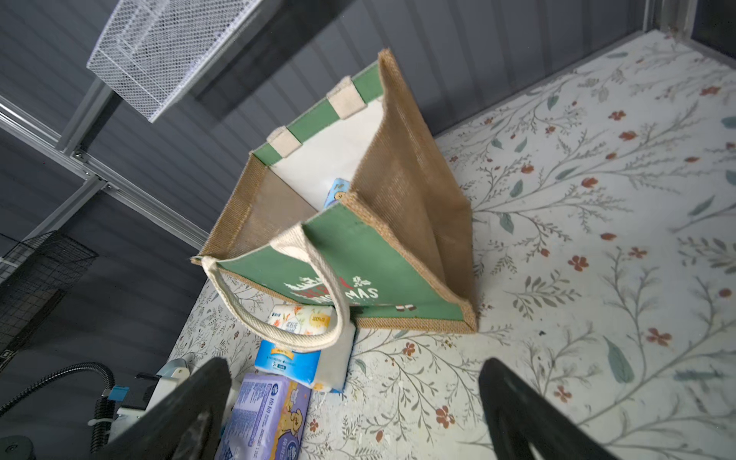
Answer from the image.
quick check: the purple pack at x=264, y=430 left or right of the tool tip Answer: Left.
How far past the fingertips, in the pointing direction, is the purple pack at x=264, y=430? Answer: 11.4cm.
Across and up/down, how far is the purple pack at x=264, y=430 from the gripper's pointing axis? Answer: 11.4cm to the left; 26.0cm down.
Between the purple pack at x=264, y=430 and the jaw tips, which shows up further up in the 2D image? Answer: The jaw tips.
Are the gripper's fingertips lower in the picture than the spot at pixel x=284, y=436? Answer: No.
